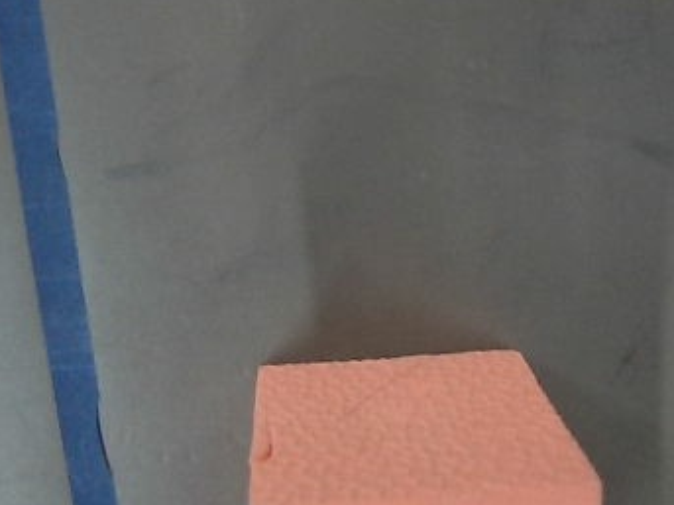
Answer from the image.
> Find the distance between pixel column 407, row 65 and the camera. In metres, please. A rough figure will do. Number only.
0.19
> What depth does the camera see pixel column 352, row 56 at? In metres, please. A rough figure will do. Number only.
0.19
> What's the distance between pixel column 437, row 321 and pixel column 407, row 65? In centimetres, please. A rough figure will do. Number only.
6
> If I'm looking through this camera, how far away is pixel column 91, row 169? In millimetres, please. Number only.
193
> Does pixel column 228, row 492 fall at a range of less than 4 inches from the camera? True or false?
false
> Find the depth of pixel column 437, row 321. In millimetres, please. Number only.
205
